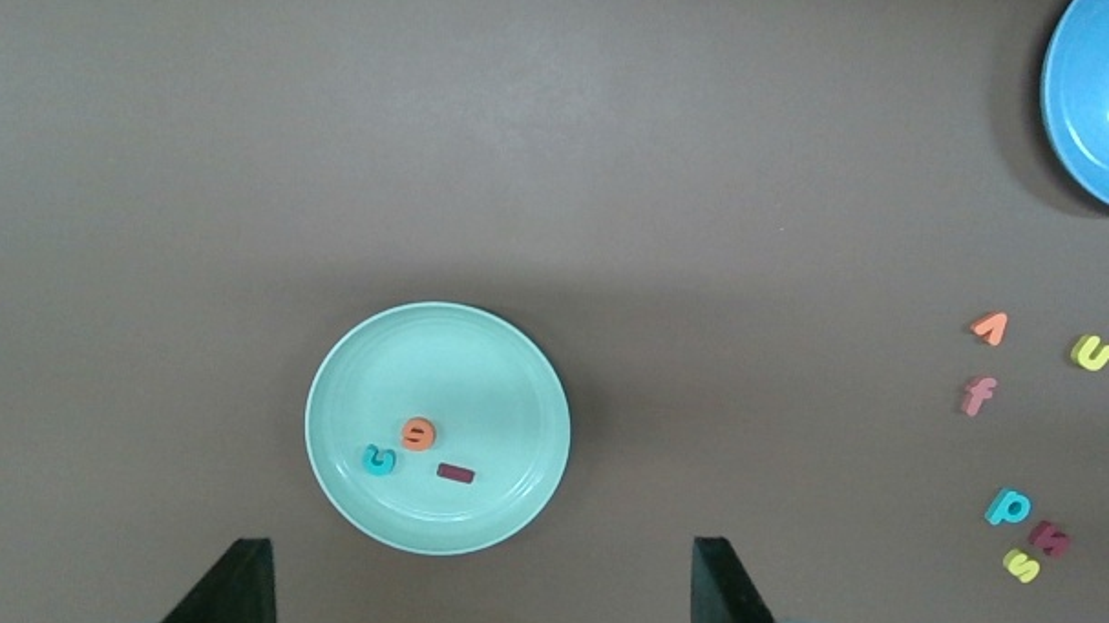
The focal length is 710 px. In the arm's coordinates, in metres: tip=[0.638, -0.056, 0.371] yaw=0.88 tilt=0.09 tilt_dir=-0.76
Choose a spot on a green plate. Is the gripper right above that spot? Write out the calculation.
Green plate: at (448, 364)
Going straight down, the gripper lands at: (519, 280)
Error right in the image ≈ -0.055 m
Error up in the image ≈ -0.062 m
Image right, in the arm's axes = (cos(yaw), sin(yaw)) = (cos(0.88), sin(0.88)) = (0.637, 0.771)
Image up, in the arm's axes = (-sin(yaw), cos(yaw)) = (-0.771, 0.637)
Move = error right × image right + error up × image up = -0.055 × (0.637, 0.771) + (-0.062) × (-0.771, 0.637) = (0.013, -0.082) m
Goal = tip + move = (0.638, -0.056) + (0.013, -0.082) = (0.651, -0.138) m
Length of the move = √(0.013² + (-0.082)²) = 0.083 m
Lined up (within 0.02 m)? 0.083 ≥ 0.02, so no
